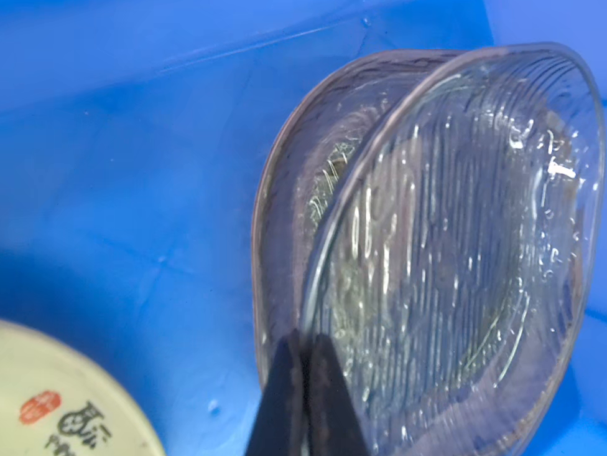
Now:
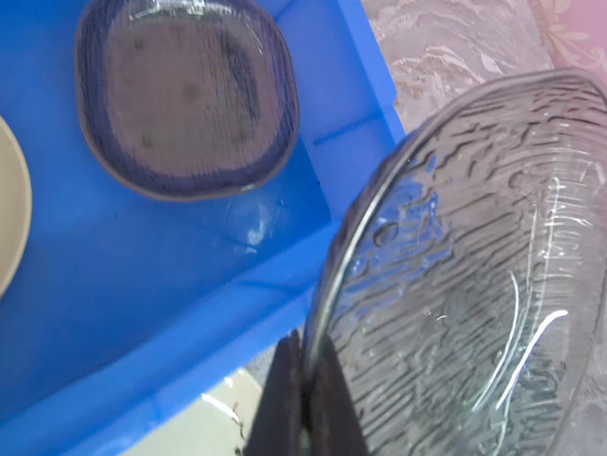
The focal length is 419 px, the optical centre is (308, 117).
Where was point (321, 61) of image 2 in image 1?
out of view
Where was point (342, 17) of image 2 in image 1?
out of view
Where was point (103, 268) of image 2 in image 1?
out of view
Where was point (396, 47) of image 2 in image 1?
out of view
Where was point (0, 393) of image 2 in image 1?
out of view
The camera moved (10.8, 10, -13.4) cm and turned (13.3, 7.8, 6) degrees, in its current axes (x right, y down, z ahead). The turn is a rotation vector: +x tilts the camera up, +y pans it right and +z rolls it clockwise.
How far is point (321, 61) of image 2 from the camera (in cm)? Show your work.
In image 1: out of view, so can't triangulate
Estimated depth ≈ 29.8 cm
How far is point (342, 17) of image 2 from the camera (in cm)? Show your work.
In image 1: out of view, so can't triangulate
Estimated depth ≈ 27.1 cm
